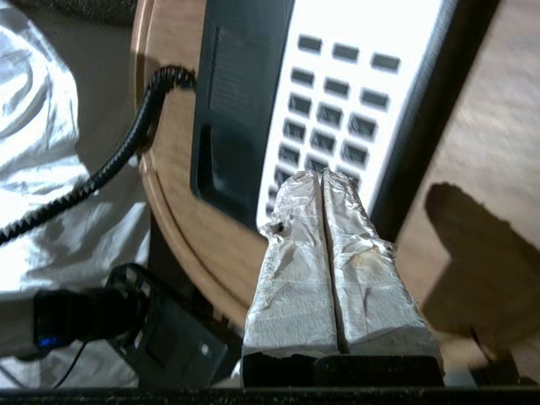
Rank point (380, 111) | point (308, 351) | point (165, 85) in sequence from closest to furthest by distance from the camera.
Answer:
1. point (308, 351)
2. point (380, 111)
3. point (165, 85)

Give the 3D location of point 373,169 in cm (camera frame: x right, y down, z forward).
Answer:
(5.4, -1.7, 18.6)

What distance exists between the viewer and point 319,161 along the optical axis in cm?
20.6

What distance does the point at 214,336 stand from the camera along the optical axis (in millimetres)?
534

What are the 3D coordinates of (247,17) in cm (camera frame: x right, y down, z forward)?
(-1.4, -11.2, 22.0)

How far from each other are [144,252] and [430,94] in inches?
29.00

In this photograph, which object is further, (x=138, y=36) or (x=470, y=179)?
(x=138, y=36)

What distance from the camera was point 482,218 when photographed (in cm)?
18.9

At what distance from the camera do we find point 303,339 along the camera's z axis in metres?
0.069

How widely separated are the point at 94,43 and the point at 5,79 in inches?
5.58

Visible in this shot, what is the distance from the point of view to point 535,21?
159mm

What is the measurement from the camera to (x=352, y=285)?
0.080m

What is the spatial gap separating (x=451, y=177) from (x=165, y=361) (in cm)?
52.7

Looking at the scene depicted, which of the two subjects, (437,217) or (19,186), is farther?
(19,186)

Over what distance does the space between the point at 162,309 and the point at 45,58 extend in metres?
0.417

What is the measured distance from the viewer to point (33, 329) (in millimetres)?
482

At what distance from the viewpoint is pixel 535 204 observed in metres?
0.173

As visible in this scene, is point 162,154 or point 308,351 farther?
point 162,154

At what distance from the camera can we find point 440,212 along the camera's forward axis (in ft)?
0.663

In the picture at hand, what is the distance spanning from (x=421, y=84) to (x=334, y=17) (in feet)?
0.193

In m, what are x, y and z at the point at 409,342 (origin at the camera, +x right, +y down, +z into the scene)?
(0.027, 0.027, 0.068)

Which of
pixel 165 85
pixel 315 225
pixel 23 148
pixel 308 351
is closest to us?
pixel 308 351

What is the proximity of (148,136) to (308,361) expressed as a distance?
0.329m
